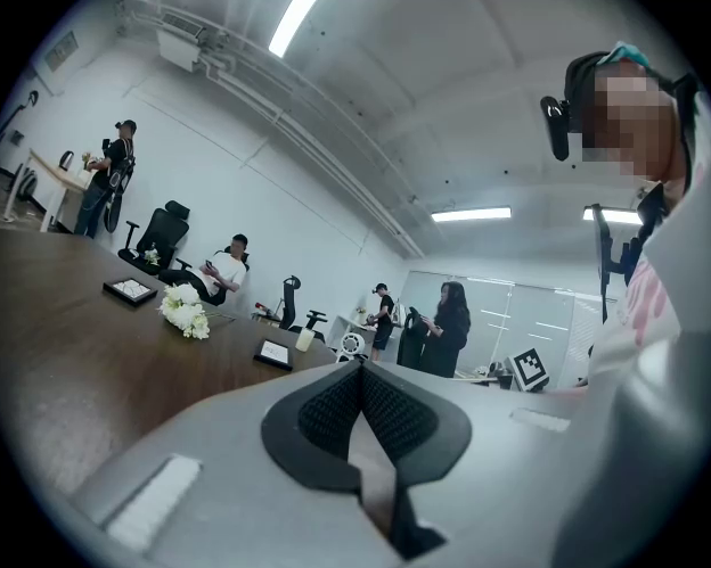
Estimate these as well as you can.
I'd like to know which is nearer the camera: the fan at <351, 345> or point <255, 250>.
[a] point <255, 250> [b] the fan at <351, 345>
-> [b]
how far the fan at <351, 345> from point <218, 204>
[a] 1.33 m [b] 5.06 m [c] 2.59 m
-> [c]
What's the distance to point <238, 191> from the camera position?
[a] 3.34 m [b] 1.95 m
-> [b]
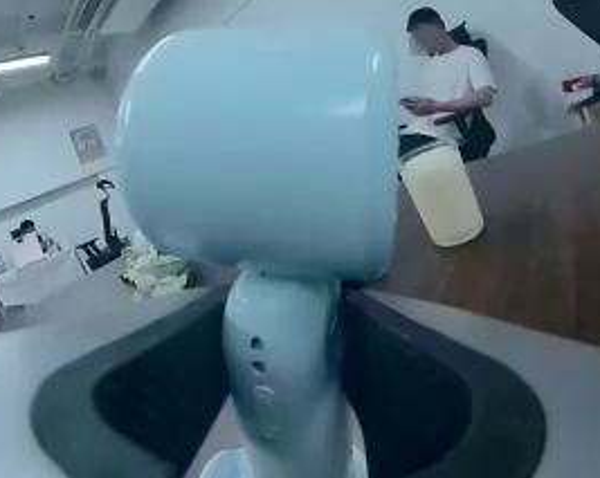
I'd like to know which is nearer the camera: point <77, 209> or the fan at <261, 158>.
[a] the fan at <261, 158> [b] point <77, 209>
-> [a]
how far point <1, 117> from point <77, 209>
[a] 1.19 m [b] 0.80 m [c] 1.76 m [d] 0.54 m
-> [c]
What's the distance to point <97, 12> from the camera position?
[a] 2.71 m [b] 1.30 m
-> [a]
